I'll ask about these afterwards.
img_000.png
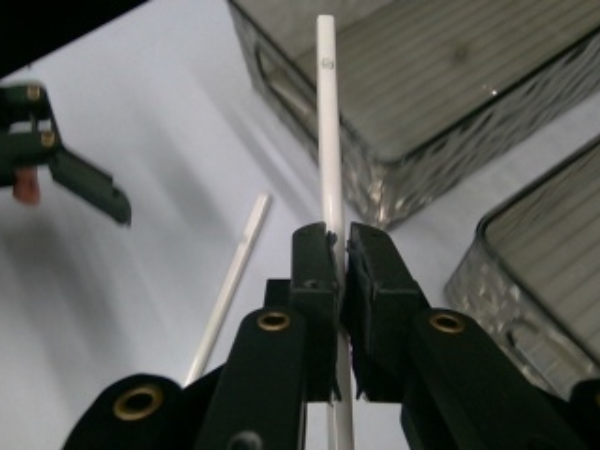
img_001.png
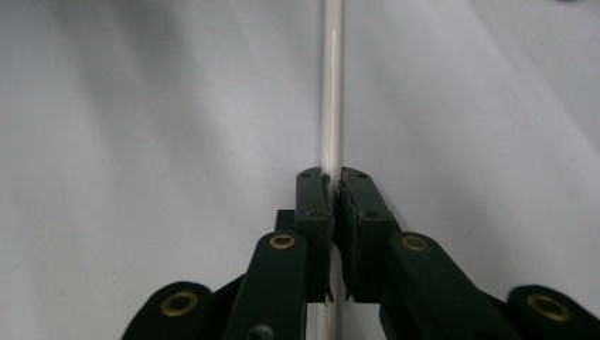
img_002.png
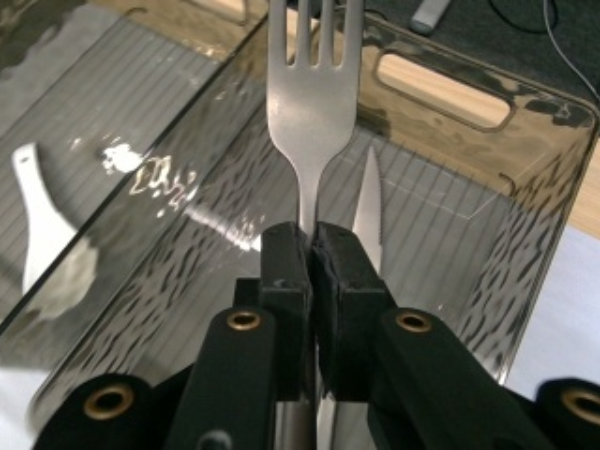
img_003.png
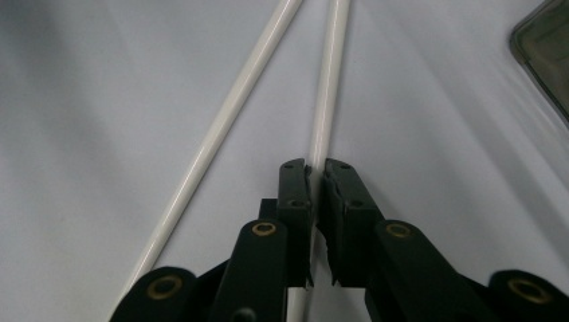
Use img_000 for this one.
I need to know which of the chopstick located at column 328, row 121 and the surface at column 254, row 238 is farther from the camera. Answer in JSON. {"value": "surface at column 254, row 238"}
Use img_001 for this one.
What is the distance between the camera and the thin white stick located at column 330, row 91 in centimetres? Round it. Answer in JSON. {"value_cm": 12}
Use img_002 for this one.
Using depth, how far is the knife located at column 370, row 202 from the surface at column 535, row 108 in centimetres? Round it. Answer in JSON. {"value_cm": 10}
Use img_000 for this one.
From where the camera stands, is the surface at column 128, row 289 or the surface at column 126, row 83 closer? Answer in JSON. {"value": "surface at column 128, row 289"}
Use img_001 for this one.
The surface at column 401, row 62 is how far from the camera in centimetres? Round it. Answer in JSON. {"value_cm": 13}
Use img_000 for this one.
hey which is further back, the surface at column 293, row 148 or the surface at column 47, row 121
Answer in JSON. {"value": "surface at column 293, row 148"}
